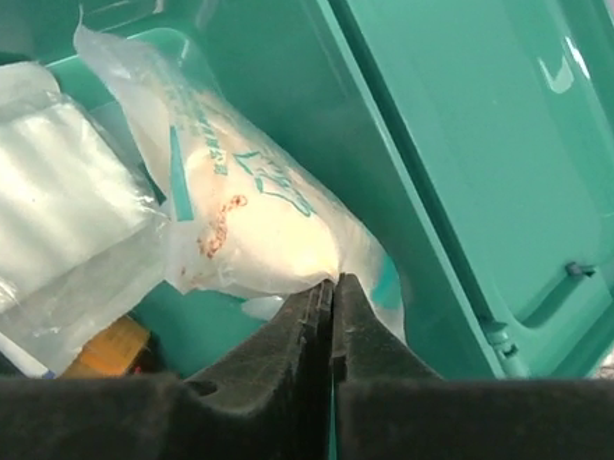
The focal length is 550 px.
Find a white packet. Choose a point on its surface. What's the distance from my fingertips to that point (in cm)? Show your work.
Where the fingertips would meet: at (333, 287), depth ≈ 14.9 cm
White packet: at (253, 212), depth ≈ 12.7 cm
Forward = object depth - fingertip depth = 12.7 - 14.9 = -2.2 cm
Right of the fingertips ≈ -1.8 cm
Down from the fingertips ≈ -2.0 cm
Straight-line distance = sqrt(forward^2 + right^2 + down^2) = sqrt((-2.2)^2 + (-1.8)^2 + (-2.0)^2) = 3.5 cm
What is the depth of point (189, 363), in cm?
24.2
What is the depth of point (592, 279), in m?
0.241
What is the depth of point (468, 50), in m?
0.235
